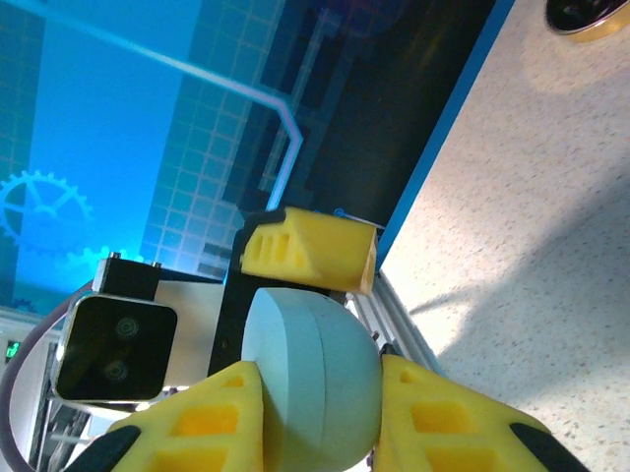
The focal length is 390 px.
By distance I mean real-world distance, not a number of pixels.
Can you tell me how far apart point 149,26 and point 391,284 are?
0.53m

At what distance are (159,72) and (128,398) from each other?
1.817ft

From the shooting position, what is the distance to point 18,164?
1.981ft

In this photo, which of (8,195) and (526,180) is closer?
(526,180)

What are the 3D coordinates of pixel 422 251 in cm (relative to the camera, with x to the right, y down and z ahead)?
(15.5, 1.6, 56.4)

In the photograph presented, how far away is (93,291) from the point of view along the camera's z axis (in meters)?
0.16

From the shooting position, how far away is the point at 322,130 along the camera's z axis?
644mm

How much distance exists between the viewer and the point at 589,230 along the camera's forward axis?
0.33 m

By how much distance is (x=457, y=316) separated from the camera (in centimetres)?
45.0

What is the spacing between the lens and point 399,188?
70.6 centimetres

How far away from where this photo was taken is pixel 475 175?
497mm

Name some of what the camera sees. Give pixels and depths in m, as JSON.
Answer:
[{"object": "case", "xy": [315, 378], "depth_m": 0.074}]

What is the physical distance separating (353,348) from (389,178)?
64.3 centimetres

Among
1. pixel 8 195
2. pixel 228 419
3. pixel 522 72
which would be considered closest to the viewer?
pixel 228 419

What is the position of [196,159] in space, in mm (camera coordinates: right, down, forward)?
(-198, -133, 636)

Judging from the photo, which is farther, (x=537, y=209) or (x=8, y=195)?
(x=8, y=195)

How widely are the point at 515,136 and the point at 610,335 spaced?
0.836 feet

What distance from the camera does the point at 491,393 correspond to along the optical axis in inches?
14.51
